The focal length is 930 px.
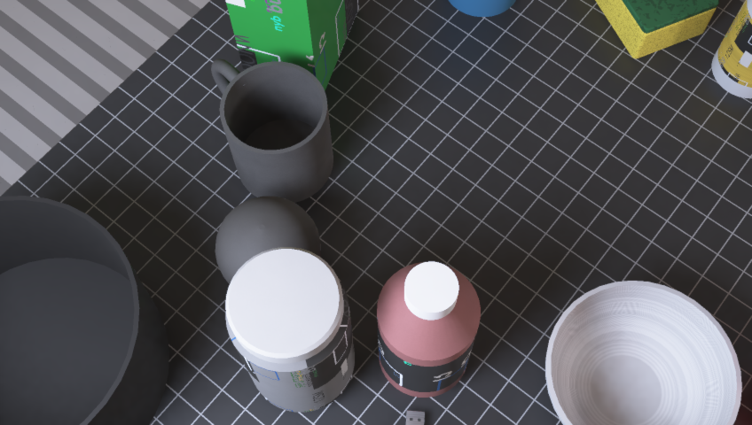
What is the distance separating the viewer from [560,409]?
566mm

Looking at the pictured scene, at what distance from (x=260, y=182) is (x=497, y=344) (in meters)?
0.200

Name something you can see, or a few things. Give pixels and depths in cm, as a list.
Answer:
- mug [276, 122]: 70.5 cm
- jar [292, 328]: 50.7 cm

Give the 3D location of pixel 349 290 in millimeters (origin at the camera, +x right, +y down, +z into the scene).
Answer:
(-18, 55, 652)

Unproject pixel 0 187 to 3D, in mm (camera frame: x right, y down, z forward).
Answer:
(-565, -38, 1398)

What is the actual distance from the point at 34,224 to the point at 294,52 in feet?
0.697

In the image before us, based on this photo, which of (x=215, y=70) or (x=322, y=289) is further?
(x=215, y=70)

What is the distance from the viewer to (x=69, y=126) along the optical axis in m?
1.441

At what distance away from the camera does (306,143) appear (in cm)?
61.5

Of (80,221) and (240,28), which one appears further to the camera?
(240,28)

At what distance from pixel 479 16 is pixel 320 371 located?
347 millimetres

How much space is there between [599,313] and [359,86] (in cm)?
25.4

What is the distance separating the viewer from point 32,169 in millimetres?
695

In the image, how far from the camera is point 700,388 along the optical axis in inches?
23.77

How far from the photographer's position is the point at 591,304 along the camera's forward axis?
1.996ft

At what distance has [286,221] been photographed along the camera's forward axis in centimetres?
60.1

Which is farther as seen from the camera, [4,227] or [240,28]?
[240,28]

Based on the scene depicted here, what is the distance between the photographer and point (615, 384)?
61.8 centimetres
